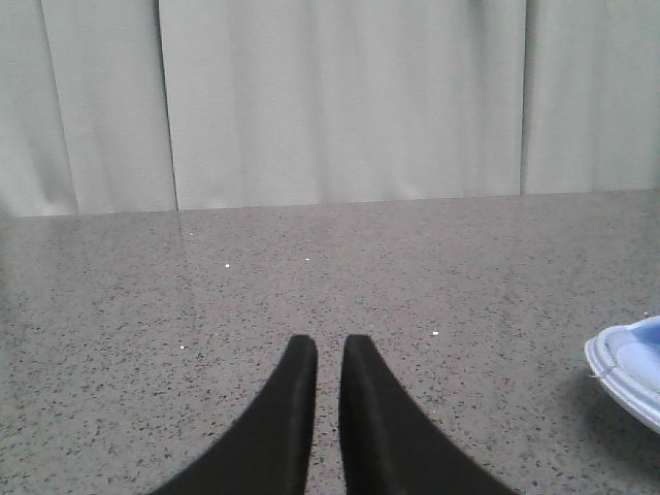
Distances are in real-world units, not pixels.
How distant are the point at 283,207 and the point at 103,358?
34.0cm

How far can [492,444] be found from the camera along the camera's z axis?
0.241 meters

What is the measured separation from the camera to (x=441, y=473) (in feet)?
0.217

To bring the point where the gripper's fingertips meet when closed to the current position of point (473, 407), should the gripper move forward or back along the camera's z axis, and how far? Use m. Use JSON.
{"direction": "forward", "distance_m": 0.150}

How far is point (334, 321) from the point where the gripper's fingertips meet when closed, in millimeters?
243

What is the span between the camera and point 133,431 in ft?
0.850

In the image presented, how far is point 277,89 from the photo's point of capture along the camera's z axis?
1.977 feet

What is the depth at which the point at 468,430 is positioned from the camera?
0.250m

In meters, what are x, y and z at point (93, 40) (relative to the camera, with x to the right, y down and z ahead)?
(-0.264, -0.207, 0.572)

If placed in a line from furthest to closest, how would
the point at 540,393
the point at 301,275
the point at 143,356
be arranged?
the point at 301,275, the point at 143,356, the point at 540,393

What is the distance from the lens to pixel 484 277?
0.419 m

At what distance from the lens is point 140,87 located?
0.592 m

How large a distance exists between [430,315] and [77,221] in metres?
0.449

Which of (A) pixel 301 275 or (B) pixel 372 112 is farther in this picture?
(B) pixel 372 112

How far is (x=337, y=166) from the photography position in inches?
25.96

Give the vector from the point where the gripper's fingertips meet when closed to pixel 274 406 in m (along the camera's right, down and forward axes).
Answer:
(-0.009, -0.004, -0.035)

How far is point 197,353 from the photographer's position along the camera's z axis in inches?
12.78

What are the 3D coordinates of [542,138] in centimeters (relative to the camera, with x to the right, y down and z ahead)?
(26.6, -11.0, 64.1)

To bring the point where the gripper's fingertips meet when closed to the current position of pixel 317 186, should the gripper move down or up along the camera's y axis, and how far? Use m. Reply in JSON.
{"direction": "up", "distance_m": 0.085}

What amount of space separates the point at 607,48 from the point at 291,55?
1.307 feet

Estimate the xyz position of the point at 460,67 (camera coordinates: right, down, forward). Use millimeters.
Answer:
(158, -194, 622)

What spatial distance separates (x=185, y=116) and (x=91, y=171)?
13.5cm

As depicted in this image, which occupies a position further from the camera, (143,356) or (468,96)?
(468,96)

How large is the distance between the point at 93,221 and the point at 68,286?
191 millimetres

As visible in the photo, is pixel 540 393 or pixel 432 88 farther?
pixel 432 88

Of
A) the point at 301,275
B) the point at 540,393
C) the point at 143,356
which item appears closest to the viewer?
the point at 540,393

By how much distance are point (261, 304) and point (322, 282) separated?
0.193 feet
